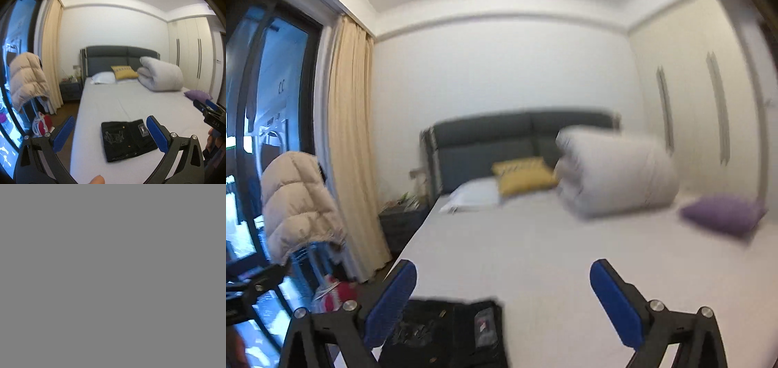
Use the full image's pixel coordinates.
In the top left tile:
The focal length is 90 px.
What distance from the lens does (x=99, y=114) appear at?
0.71m

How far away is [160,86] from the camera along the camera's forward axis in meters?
1.08

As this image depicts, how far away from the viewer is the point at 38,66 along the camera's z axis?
0.84m

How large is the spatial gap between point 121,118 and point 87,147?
35.4 cm

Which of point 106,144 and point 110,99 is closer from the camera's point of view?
point 106,144

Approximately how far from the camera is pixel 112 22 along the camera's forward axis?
1.38 meters

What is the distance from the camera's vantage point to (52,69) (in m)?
1.20

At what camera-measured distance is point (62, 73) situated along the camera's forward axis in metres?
1.55

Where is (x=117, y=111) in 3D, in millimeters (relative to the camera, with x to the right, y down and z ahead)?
(51, 165, 754)

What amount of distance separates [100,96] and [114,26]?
1483 millimetres

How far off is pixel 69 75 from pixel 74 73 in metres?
0.10

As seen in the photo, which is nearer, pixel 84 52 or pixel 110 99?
pixel 110 99

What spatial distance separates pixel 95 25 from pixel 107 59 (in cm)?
78.1

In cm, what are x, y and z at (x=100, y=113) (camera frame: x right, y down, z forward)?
(-9.3, 18.0, 72.9)

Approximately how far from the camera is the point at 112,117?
0.68 metres

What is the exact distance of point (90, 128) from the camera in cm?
56.0

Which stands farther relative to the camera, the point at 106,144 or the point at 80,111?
the point at 80,111
